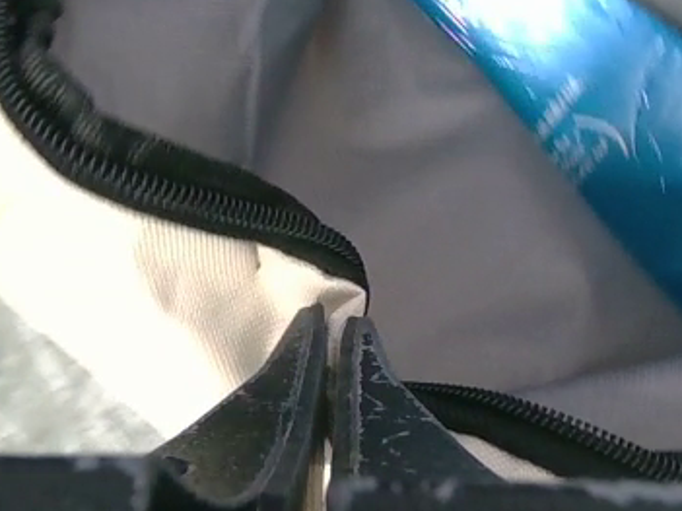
[request] Tell me the distance between the spot at (22, 20) and the black zipper at (144, 168).
1) 0.031 m
2) 0.044 m
[reply] 2
[request] How far from the camera would you say the black zipper at (144, 168) is?
1) 0.142 m
2) 0.064 m
3) 0.029 m
[reply] 1
[request] Depth of the spot at (445, 193) from the viewer?
1) 0.573 m
2) 0.245 m
3) 0.374 m
4) 0.877 m
[reply] 2
[request] What's the distance to the spot at (22, 20) from the camera position?
1) 0.328 m
2) 1.483 m
3) 0.155 m
4) 0.698 m
[reply] 3
[request] What's the spatial distance between the spot at (443, 103) and the spot at (383, 61)?
1) 0.024 m
2) 0.045 m
3) 0.007 m
4) 0.013 m
[reply] 1
[request] Guess how far the spot at (286, 335) is from the lens.
1) 0.060 m
2) 0.128 m
[reply] 2
